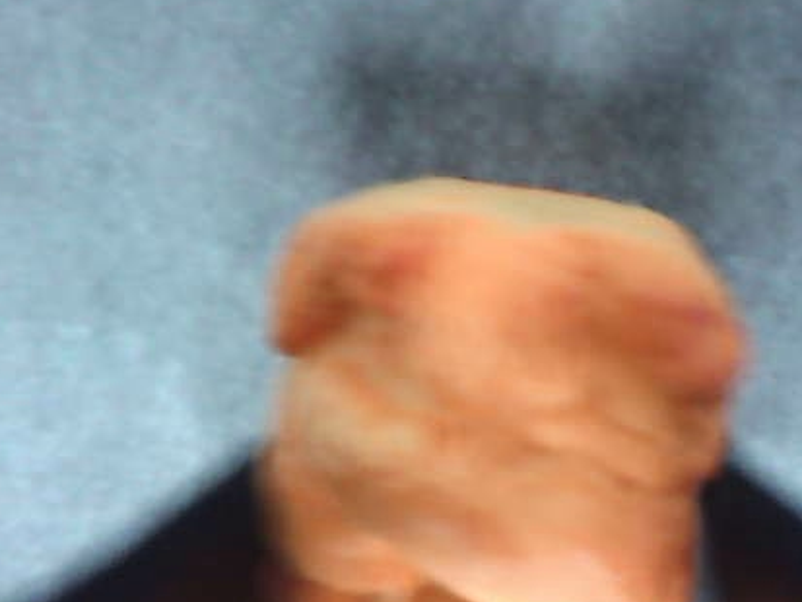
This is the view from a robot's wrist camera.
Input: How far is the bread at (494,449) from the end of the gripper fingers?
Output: 4.3 centimeters
